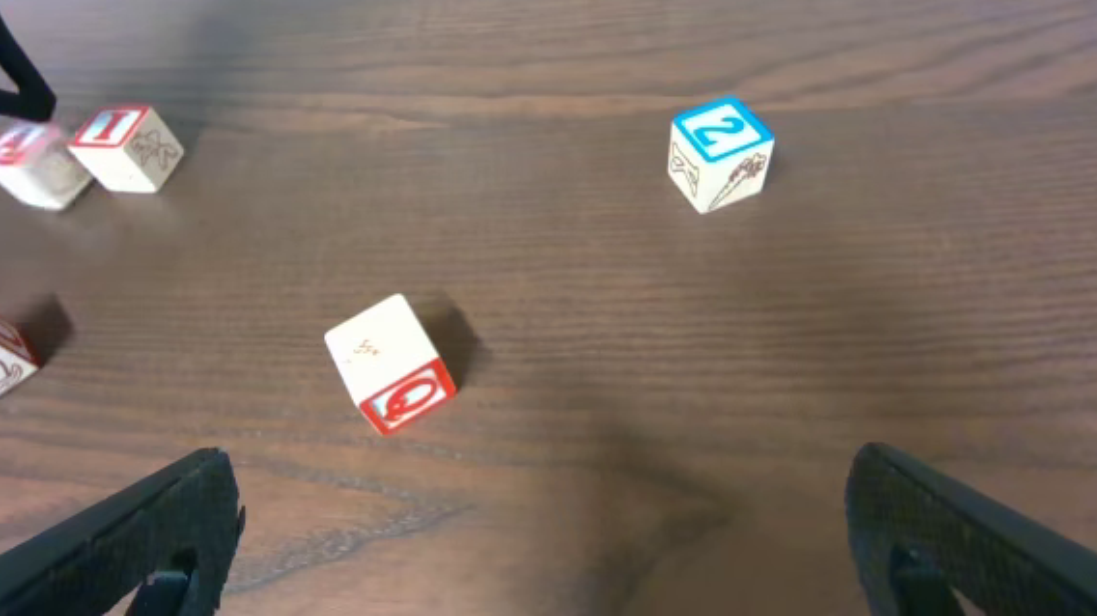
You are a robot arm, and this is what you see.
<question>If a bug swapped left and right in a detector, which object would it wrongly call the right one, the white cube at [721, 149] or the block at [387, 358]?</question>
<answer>the block</answer>
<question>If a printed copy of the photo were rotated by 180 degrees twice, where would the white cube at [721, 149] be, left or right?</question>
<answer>right</answer>
